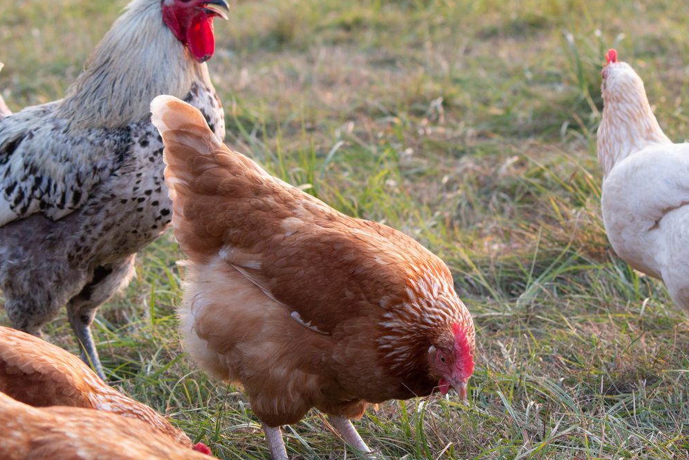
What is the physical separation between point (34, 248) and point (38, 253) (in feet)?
0.11

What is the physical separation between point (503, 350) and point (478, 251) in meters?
0.90

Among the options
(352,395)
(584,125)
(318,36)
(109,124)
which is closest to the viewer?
(352,395)

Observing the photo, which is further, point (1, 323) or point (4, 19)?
point (4, 19)

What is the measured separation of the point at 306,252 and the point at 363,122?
301cm

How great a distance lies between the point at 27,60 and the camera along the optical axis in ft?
22.8

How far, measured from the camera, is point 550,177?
503cm

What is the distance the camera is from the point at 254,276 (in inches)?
125

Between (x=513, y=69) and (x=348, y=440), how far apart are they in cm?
418

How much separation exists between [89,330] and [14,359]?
1.46m

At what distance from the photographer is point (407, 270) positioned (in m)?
3.10

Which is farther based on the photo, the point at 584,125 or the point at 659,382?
the point at 584,125

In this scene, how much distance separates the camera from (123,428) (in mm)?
2389

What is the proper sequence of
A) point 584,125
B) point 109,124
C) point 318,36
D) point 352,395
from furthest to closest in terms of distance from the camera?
point 318,36 > point 584,125 > point 109,124 > point 352,395

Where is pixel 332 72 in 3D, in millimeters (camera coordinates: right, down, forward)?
(-99, -1251, 6826)

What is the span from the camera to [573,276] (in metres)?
4.36

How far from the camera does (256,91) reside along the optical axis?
21.2 ft

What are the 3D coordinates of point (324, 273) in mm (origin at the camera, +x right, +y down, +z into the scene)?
(-74, 155, 3075)

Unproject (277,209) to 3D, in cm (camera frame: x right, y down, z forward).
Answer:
(-26, -8, 328)

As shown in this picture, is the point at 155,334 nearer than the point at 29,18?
Yes

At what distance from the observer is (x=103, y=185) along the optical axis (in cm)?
358

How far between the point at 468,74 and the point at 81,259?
3876 mm

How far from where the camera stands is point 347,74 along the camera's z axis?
686 cm
